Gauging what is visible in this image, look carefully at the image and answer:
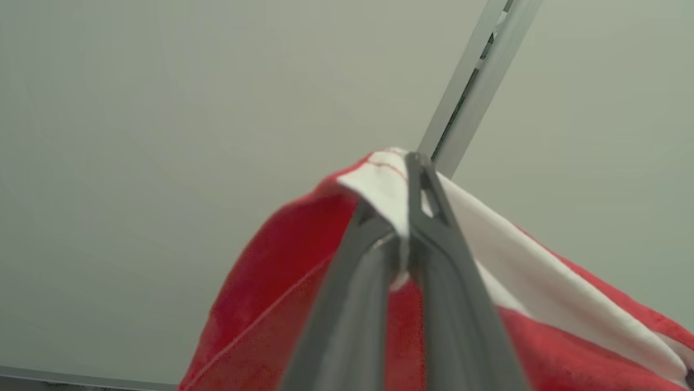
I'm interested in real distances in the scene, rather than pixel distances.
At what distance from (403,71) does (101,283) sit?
1.761 ft

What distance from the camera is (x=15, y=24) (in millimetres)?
454

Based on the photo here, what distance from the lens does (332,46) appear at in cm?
52.4

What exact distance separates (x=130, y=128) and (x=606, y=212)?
818mm

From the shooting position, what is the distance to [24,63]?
474mm

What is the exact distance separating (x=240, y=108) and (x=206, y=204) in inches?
6.02

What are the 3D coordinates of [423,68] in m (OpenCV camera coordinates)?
(0.111, -0.184, 0.556)

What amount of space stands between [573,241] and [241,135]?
0.649m

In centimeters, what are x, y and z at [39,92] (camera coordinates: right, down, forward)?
(-36.7, -12.3, 49.4)

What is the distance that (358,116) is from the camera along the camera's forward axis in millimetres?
577

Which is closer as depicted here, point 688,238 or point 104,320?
point 104,320

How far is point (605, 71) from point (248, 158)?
57.9 centimetres

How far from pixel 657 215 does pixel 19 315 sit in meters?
1.113

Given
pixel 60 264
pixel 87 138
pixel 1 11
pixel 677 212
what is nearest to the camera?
pixel 1 11

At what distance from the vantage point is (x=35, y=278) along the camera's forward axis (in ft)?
1.969

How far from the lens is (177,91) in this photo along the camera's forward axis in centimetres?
52.3

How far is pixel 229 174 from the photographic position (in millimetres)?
589

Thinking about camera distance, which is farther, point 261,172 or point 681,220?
point 681,220

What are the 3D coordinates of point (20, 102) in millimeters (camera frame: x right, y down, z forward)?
(-388, -110, 493)

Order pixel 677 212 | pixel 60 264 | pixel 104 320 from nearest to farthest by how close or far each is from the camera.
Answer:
pixel 60 264 → pixel 104 320 → pixel 677 212

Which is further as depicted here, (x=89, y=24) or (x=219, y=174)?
(x=219, y=174)

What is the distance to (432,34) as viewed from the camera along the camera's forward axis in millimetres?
534

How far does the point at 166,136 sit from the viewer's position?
550 millimetres
